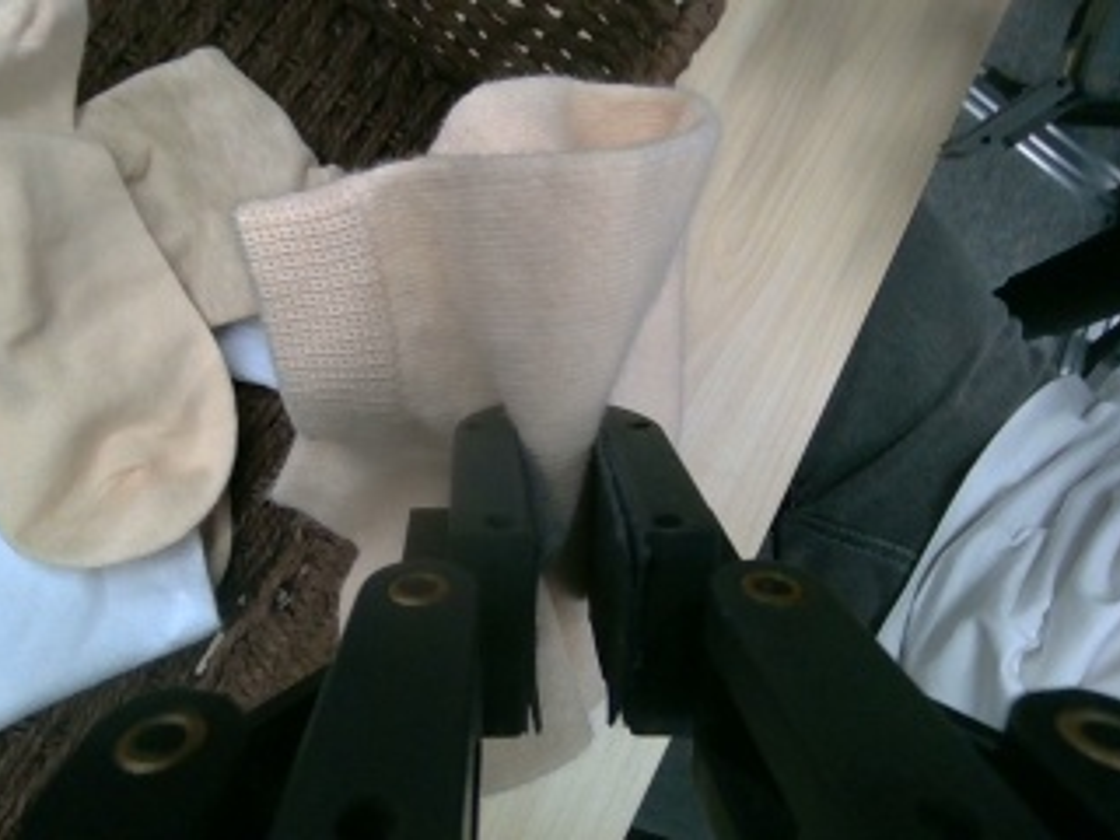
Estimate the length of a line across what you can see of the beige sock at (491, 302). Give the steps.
Real span ~ 4.7 cm
Edges: (432, 152), (571, 504)
Span in pixels = sqrt((571 - 432)**2 + (504 - 152)**2) = 378 px
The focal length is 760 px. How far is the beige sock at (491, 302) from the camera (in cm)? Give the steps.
Depth = focal length * real span / span in pixels = 760 * 4.7 / 378 = 9.4 cm
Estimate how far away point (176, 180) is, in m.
0.24
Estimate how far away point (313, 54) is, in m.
0.27
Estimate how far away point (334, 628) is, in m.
0.26
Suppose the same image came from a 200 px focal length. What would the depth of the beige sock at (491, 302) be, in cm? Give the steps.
Depth = focal length * real span / span in pixels = 200 * 4.7 / 378 = 2.5 cm
